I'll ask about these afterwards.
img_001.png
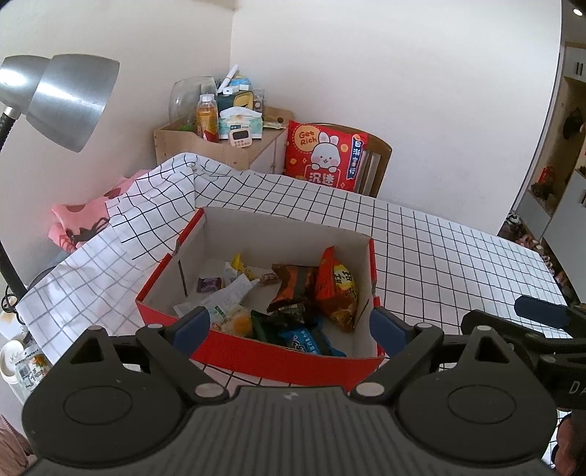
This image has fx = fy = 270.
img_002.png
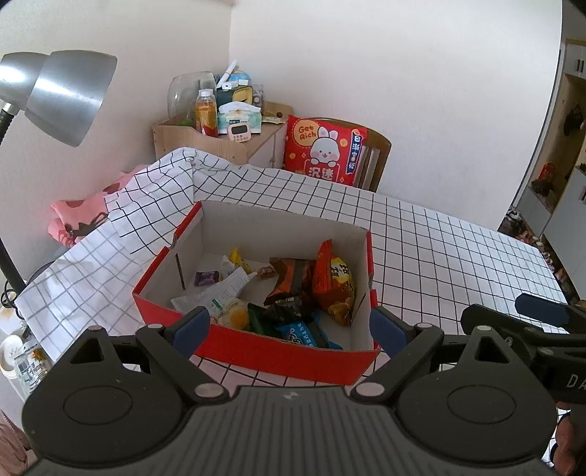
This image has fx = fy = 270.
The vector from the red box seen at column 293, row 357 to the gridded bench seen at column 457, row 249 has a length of 50.8 cm.
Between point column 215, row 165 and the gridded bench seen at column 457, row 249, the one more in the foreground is the gridded bench seen at column 457, row 249.
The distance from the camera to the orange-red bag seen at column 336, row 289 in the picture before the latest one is 37.1 cm.
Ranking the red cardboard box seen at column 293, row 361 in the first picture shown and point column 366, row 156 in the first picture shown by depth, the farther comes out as point column 366, row 156 in the first picture shown.
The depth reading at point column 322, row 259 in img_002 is 40.4 cm.
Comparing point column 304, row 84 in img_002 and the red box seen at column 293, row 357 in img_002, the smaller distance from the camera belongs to the red box seen at column 293, row 357 in img_002.
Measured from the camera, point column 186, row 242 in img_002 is 39.2 cm away.
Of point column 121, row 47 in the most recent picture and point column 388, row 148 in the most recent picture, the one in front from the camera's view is point column 121, row 47 in the most recent picture.
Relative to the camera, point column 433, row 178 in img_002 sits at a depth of 122.4 cm.
